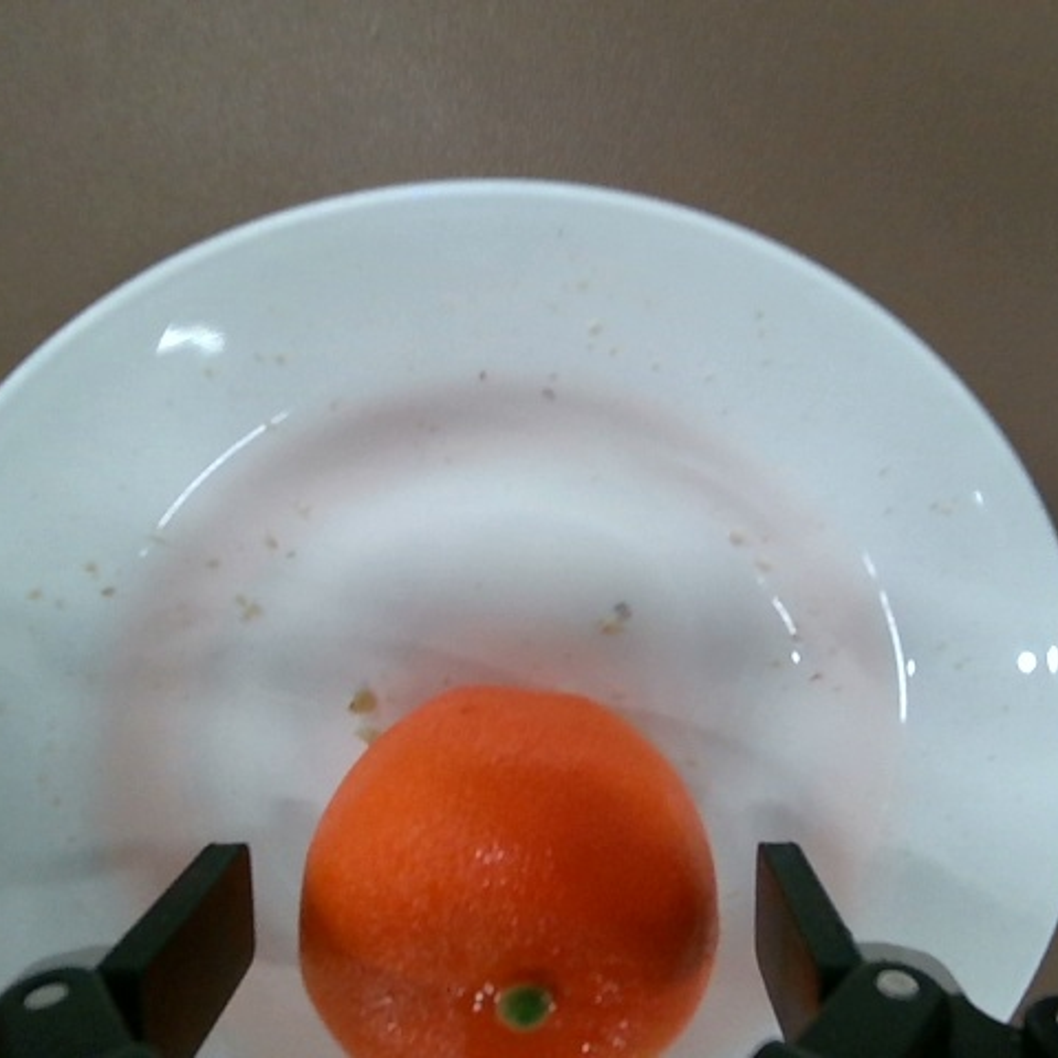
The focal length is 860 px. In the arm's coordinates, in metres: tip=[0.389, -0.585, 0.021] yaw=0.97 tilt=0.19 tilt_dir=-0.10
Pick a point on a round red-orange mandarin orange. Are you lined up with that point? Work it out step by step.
Round red-orange mandarin orange: pixel (510, 871)
Going straight down, the gripper lands at: (506, 861)
Gap right in the image ≈ 0.000 m
Gap up in the image ≈ 0.023 m
Image right, in the arm's axes = (cos(yaw), sin(yaw)) = (cos(0.97), sin(0.97)) = (0.565, 0.825)
Image up, in the arm's axes = (-sin(yaw), cos(yaw)) = (-0.825, 0.565)
Move = gap right × image right + gap up × image up = 0.000 × (0.565, 0.825) + 0.023 × (-0.825, 0.565) = (-0.019, 0.013) m
New position = tip + move = (0.389, -0.585) + (-0.019, 0.013) = (0.370, -0.572) m
Length of the move = √((-0.019)² + 0.013²) = 0.023 m
Lined up (within 0.02 m)? 0.023 ≥ 0.02, so no
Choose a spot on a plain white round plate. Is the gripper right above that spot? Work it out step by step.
Plain white round plate: pixel (113, 552)
Going straight down, the gripper lands at: (506, 861)
Gap right in the image ≈ -0.070 m
Gap up in the image ≈ 0.061 m
Image right, in the arm's axes = (cos(yaw), sin(yaw)) = (cos(0.97), sin(0.97)) = (0.565, 0.825)
Image up, in the arm's axes = (-sin(yaw), cos(yaw)) = (-0.825, 0.565)
Move = gap right × image right + gap up × image up = -0.070 × (0.565, 0.825) + 0.061 × (-0.825, 0.565) = (-0.090, -0.023) m
New position = tip + move = (0.389, -0.585) + (-0.090, -0.023) = (0.299, -0.608) m
Length of the move = √((-0.090)² + (-0.023)²) = 0.093 m
Lined up (within 0.02 m)? 0.093 ≥ 0.02, so no
